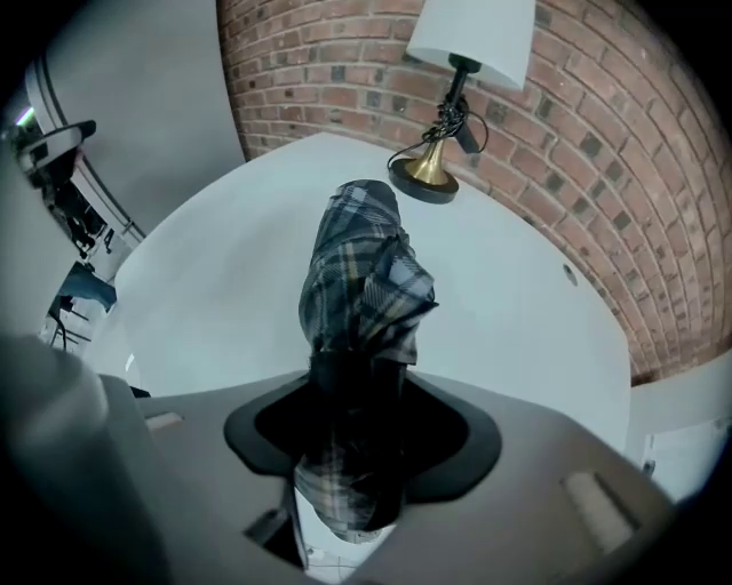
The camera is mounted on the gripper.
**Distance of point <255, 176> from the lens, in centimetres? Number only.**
27.0

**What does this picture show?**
It shows a gripper's view of a plaid fabric item over a white table, with a lamp beside a brick wall.

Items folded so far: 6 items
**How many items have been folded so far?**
So far, 6 items have been folded.

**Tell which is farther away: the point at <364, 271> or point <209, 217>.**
point <209, 217>

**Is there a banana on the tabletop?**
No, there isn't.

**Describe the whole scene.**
A wide, fisheye view looks down on a white tabletop next to a red brick wall. A bundle of dark plaid fabric is at the gripper in the middle, and a lamp with a white shade and a gold and black base stands near the wall. Parts of the gripper fill the bottom of the view, and some dark equipment can be seen off to the left.

